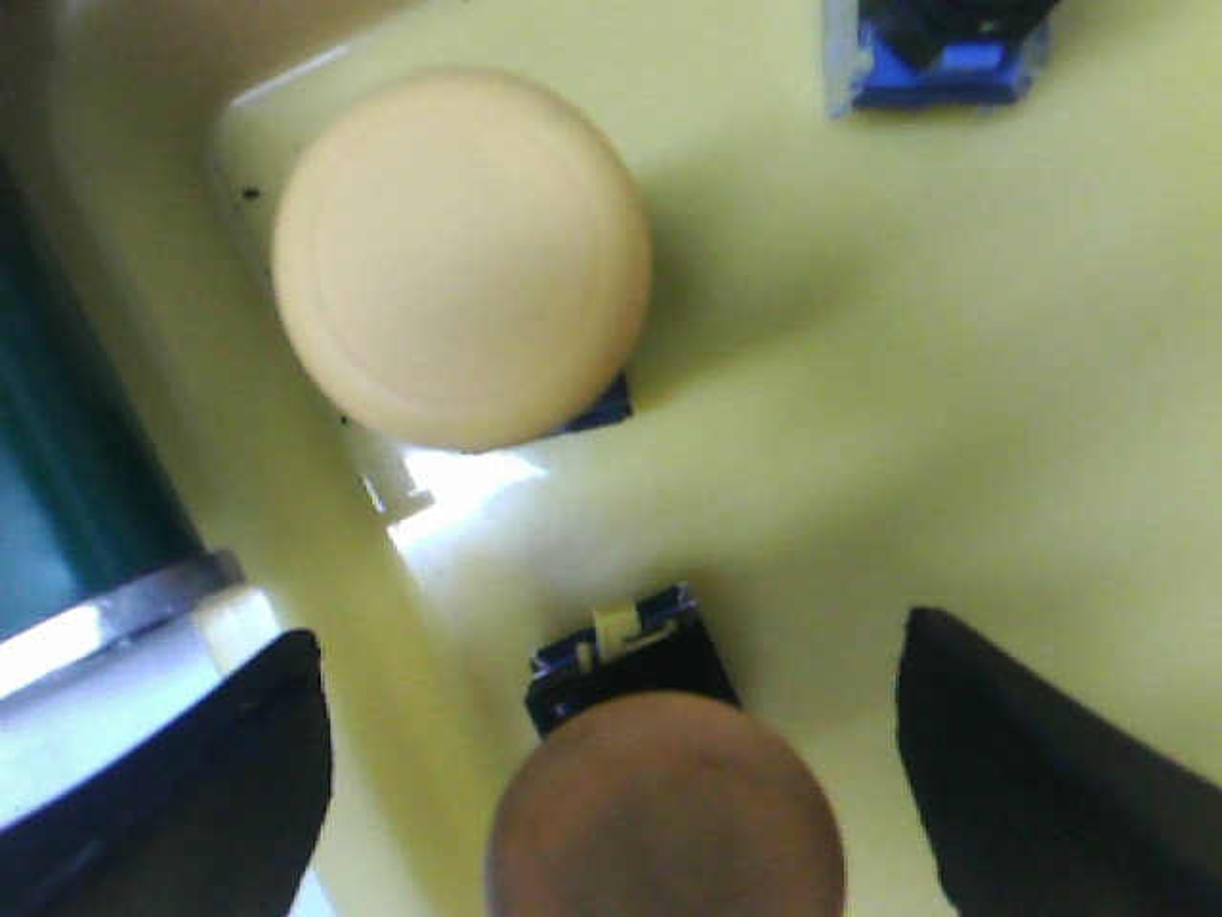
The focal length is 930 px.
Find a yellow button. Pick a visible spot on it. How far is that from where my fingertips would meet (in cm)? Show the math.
Where the fingertips would meet: pixel (623, 692), depth ≈ 11.7 cm
Yellow button: pixel (461, 249), depth ≈ 9.5 cm
Ahead = object depth - fingertip depth = 9.5 - 11.7 = -2.2 cm
Right of the fingertips ≈ -1.7 cm
Down from the fingertips ≈ -5.1 cm
Distance = √(ahead² + right² + down²) = √((-2.2)² + (-1.7)² + (-5.1)²) = 5.8 cm
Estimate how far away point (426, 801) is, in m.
0.16
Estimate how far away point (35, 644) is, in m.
0.11
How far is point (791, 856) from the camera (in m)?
0.10
